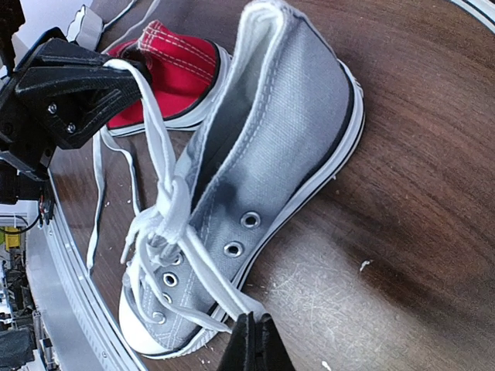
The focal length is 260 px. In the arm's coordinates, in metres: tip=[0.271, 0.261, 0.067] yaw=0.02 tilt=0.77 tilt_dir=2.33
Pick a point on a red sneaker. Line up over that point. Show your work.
Red sneaker: pixel (188, 66)
Spot straight below the gripper: (310, 289)
Error right in the picture: about -0.042 m
Error up in the picture: about 0.126 m
Picture right, in the arm's axes = (cos(yaw), sin(yaw)) = (cos(0.02), sin(0.02)) = (1.000, 0.020)
Picture up, in the arm's axes = (-sin(yaw), cos(yaw)) = (-0.020, 1.000)
Move = error right * picture right + error up * picture up = -0.042 * (1.000, 0.020) + 0.126 * (-0.020, 1.000) = (-0.045, 0.125) m
Target = tip + move = (0.271, 0.261) + (-0.045, 0.125) = (0.226, 0.386) m
Distance to move = sqrt((-0.045)^2 + 0.125^2) = 0.133 m
Lined up already (within 0.02 m)? 0.133 >= 0.02, so no
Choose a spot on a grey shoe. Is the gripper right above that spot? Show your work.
Grey shoe: pixel (282, 129)
Spot straight below the gripper: (310, 289)
Error right in the picture: about 0.012 m, after correcting for the viewing angle (in raw pixels, the point is left of the landing spot)
Error up in the picture: about 0.075 m
Picture right, in the arm's axes = (cos(yaw), sin(yaw)) = (cos(0.02), sin(0.02)) = (1.000, 0.020)
Picture up, in the arm's axes = (-sin(yaw), cos(yaw)) = (-0.020, 1.000)
Move = error right * picture right + error up * picture up = 0.012 * (1.000, 0.020) + 0.075 * (-0.020, 1.000) = (0.011, 0.075) m
Target = tip + move = (0.271, 0.261) + (0.011, 0.075) = (0.282, 0.336) m
Distance to move = sqrt(0.011^2 + 0.075^2) = 0.076 m
Lined up (within 0.02 m)? 0.076 >= 0.02, so no
